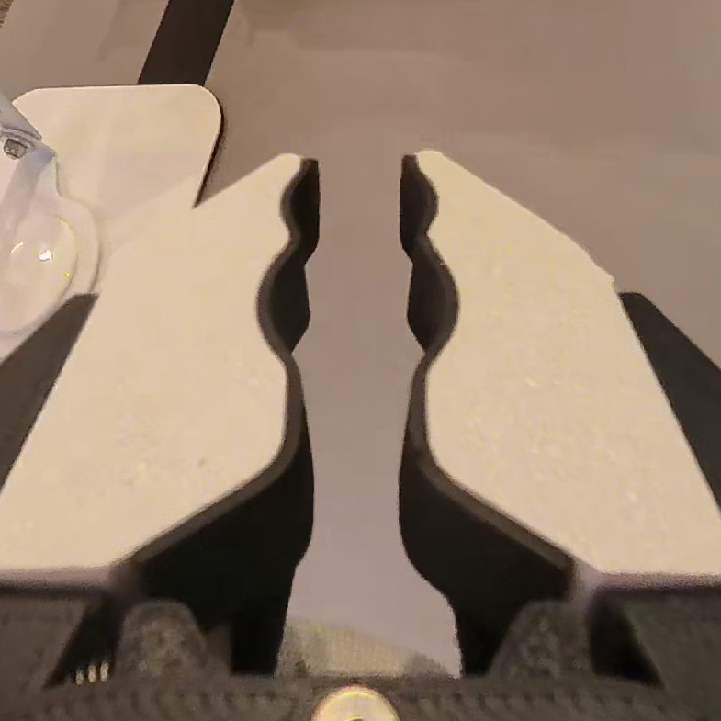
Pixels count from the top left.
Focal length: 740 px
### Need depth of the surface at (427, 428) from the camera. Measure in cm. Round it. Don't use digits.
eight centimetres

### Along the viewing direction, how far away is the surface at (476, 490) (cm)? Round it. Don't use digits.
seven centimetres

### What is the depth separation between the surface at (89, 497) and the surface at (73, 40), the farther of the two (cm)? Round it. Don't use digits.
thirty-five centimetres

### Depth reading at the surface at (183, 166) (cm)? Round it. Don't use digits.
thirty-six centimetres

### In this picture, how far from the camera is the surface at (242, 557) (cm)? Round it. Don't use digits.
seven centimetres

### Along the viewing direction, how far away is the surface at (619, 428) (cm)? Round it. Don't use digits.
eight centimetres

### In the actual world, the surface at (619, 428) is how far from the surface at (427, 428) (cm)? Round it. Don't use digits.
two centimetres

